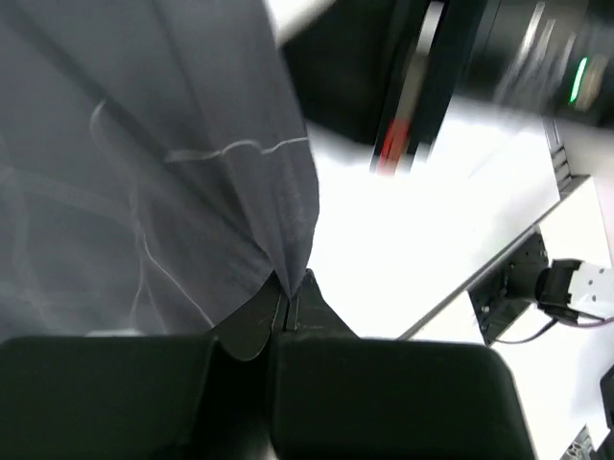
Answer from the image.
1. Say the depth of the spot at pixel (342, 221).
19.1 in
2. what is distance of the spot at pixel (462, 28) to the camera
4.9 in
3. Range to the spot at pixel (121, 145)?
10.8 in
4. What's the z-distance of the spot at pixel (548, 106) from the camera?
5.6 in
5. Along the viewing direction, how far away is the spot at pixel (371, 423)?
1.2 in
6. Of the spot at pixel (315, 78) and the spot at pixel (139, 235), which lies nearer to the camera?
the spot at pixel (315, 78)
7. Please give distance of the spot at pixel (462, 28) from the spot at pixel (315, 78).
2.7 in
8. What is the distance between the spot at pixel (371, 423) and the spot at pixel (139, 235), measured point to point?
11.3 in
